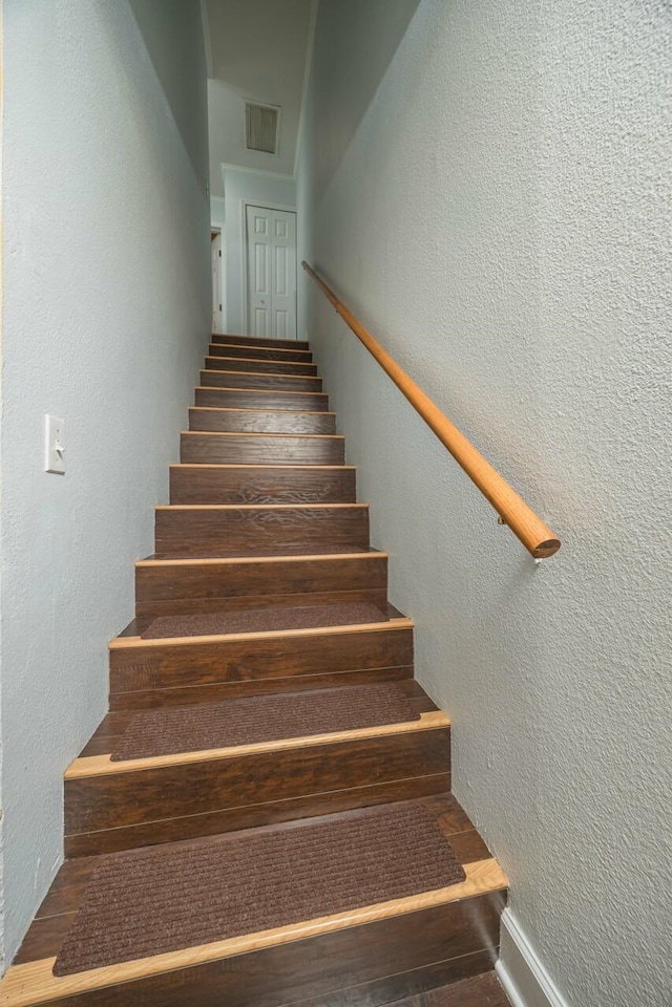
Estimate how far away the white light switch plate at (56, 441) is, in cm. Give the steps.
Opposite edges: (55, 417), (54, 474)
Real span ≈ 12.1 cm
Apparent span = √((55 - 54)² + (474 - 417)²) = 57 px
Focal length ≈ 430 px
Depth = focal length × real span / apparent span = 430 × 12.1 / 57 = 91.3 cm
